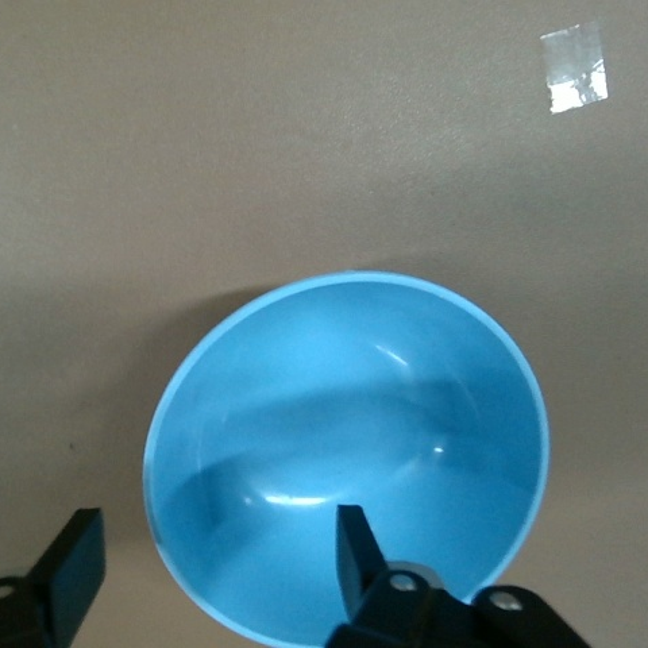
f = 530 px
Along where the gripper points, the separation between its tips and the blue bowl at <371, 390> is 5 centimetres.
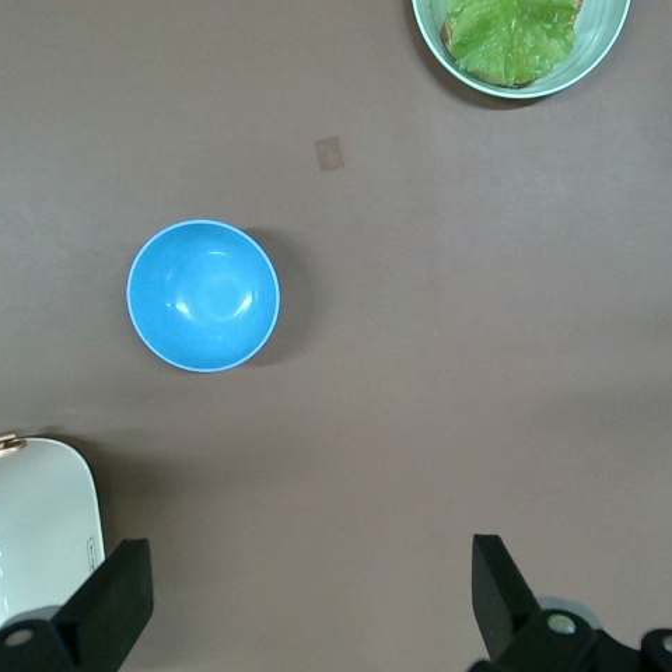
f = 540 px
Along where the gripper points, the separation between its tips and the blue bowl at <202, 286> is 37 centimetres.
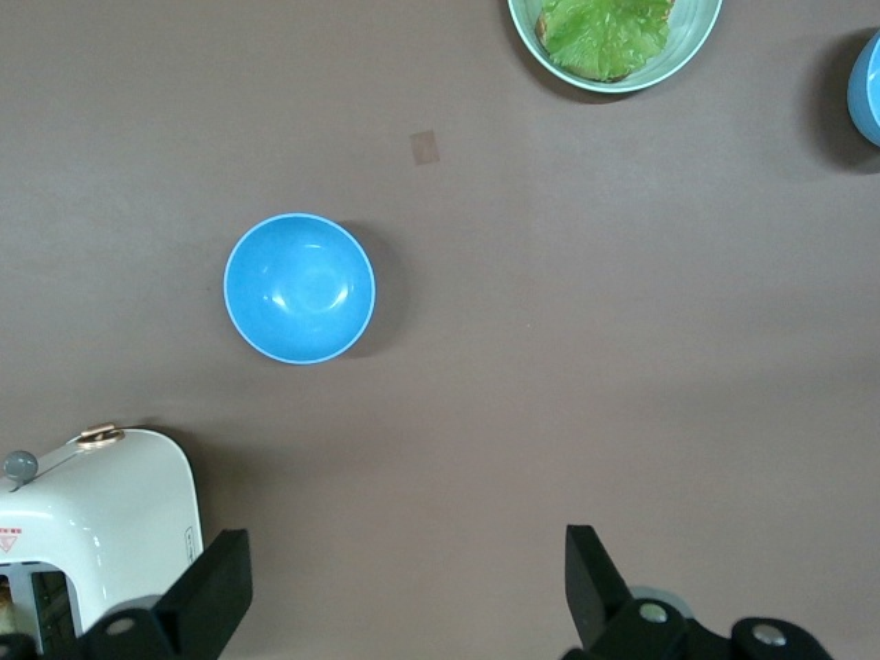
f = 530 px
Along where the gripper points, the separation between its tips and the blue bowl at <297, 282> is 36 centimetres.
